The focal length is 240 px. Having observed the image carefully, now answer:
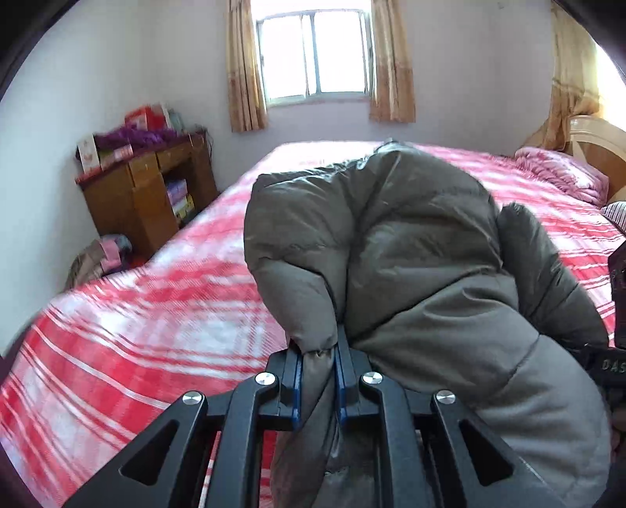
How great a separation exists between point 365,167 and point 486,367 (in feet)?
0.46

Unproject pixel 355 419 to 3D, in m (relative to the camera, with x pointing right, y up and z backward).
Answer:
(0.013, -0.050, -0.068)

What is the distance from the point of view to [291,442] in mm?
83

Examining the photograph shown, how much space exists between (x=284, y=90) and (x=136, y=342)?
7.114ft

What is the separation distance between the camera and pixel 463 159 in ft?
2.60

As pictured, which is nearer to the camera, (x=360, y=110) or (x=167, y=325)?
(x=167, y=325)

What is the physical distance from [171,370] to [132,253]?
149.2cm

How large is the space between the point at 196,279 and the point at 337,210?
0.23 m

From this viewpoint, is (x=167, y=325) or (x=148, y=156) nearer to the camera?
(x=167, y=325)

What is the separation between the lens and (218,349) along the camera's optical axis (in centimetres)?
20.3

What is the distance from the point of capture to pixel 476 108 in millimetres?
1431

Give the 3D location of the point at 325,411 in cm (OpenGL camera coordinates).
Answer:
(0.5, -5.9, -8.7)

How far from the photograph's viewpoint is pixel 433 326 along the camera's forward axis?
104mm

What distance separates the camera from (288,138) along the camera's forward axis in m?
1.83

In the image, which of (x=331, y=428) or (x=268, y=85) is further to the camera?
(x=268, y=85)

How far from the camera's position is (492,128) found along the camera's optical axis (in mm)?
1496

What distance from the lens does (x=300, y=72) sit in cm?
154.2
